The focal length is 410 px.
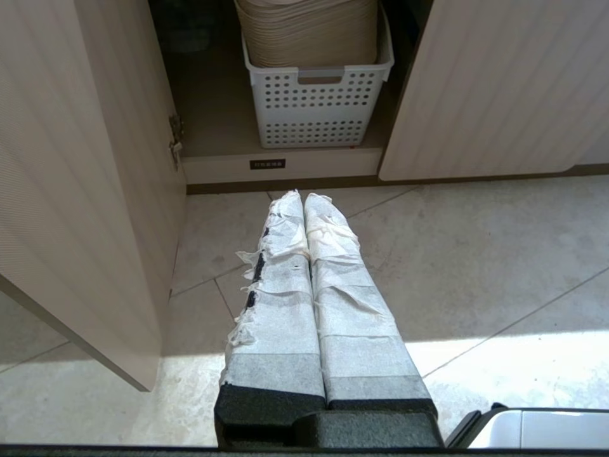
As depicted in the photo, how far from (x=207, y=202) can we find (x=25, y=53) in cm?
61.5

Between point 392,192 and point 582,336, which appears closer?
point 582,336

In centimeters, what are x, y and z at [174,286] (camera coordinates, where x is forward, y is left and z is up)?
(78.5, 25.6, -11.4)

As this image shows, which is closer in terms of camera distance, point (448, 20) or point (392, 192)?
point (448, 20)

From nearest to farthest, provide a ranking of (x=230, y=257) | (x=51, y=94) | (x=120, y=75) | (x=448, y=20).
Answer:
(x=51, y=94) < (x=120, y=75) < (x=448, y=20) < (x=230, y=257)

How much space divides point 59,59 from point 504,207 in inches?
34.67

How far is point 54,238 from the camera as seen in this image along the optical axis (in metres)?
0.325

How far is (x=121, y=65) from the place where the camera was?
0.487 m

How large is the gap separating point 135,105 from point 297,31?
30.3 centimetres

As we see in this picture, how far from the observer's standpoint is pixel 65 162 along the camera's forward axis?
13.53 inches

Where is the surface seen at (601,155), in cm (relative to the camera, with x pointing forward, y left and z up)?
(92.4, -62.3, 15.3)

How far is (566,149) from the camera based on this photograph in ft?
2.847

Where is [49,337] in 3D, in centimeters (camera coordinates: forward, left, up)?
(70.6, 46.5, -19.9)

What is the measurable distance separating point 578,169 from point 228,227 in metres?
0.783

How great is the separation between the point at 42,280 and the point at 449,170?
78.6cm

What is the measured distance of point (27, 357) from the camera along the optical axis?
2.243ft

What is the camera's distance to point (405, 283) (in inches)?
32.23

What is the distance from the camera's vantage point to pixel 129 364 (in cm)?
50.5

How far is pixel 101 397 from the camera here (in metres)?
0.660

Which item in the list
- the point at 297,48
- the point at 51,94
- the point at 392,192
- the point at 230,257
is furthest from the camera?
the point at 392,192

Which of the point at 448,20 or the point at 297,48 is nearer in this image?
the point at 448,20

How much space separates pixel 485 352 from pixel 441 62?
49.5 cm

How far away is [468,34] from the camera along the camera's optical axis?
61.8 centimetres
